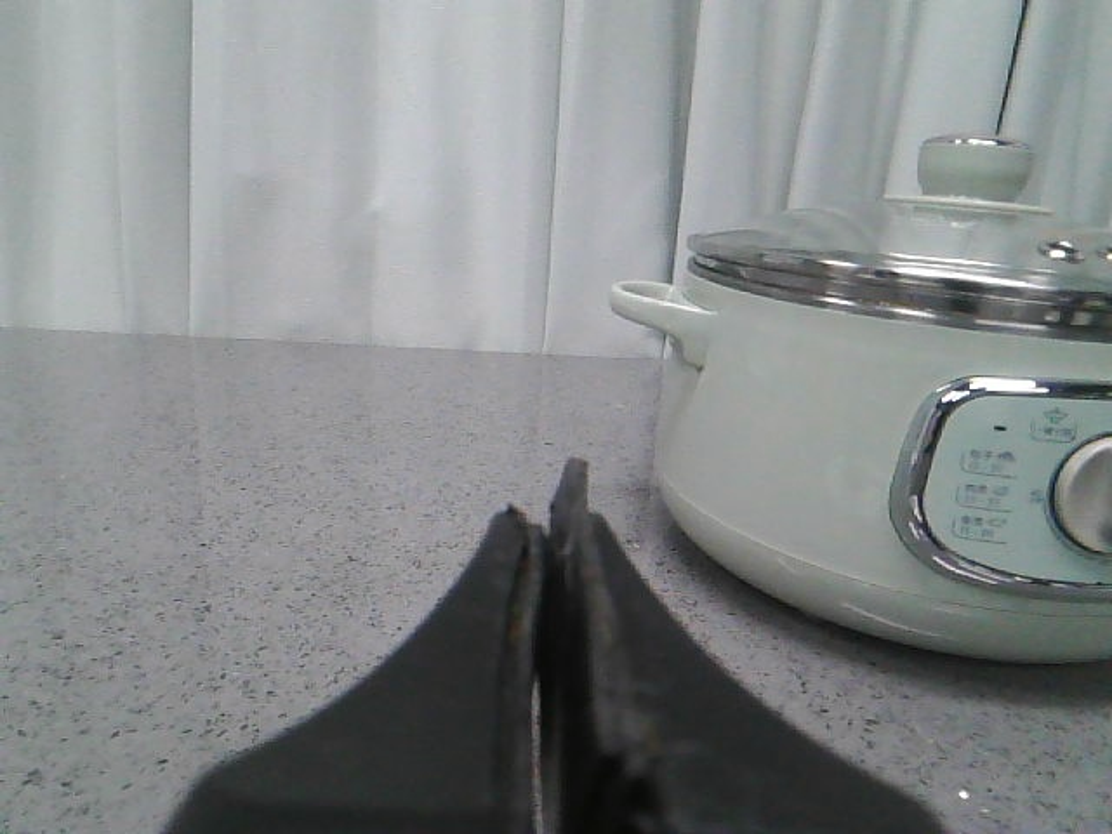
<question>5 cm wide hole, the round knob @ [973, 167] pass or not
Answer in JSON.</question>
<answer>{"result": true}</answer>
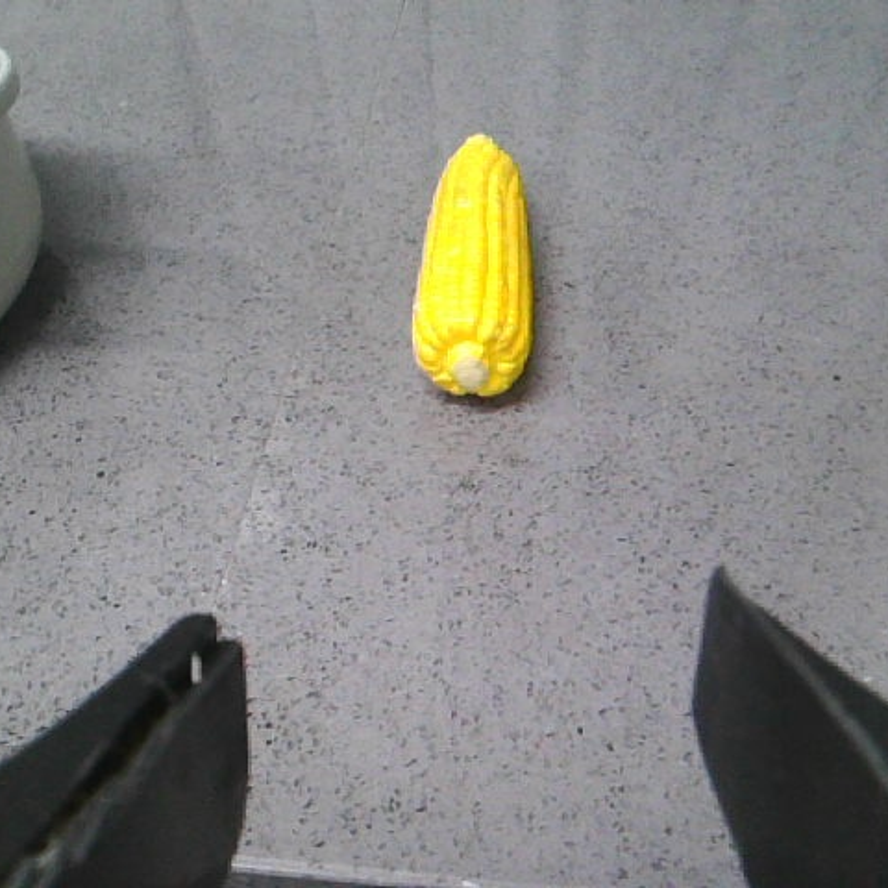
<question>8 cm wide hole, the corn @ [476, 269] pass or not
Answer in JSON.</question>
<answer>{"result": true}</answer>
